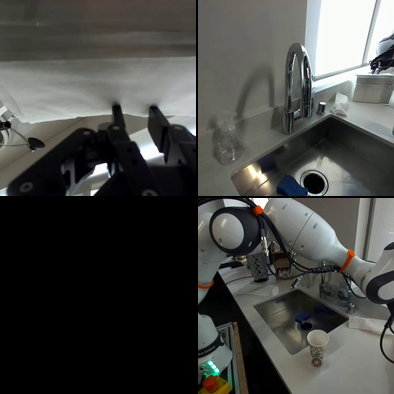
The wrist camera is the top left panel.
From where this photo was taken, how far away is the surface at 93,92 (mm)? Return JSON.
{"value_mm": 139}
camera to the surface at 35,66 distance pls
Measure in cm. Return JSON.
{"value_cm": 11.3}
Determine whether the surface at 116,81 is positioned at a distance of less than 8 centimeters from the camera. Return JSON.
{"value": false}
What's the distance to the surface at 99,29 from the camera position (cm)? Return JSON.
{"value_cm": 11.1}
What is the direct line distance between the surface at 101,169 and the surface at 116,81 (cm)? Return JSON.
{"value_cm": 46.5}
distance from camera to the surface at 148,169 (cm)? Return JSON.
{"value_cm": 8.1}
